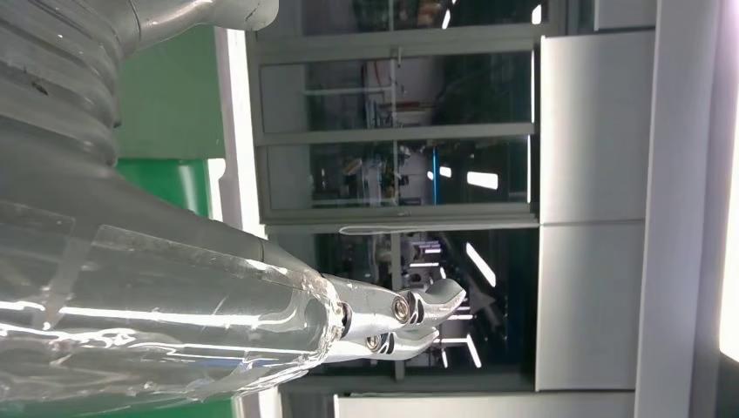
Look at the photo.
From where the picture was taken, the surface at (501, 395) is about 296.6 cm away.
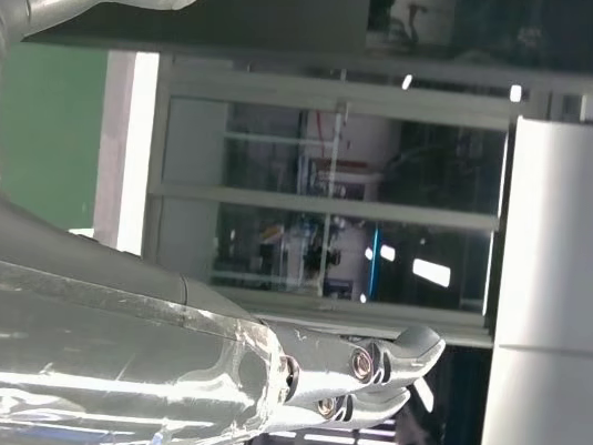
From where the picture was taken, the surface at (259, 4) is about 43.4 cm away.
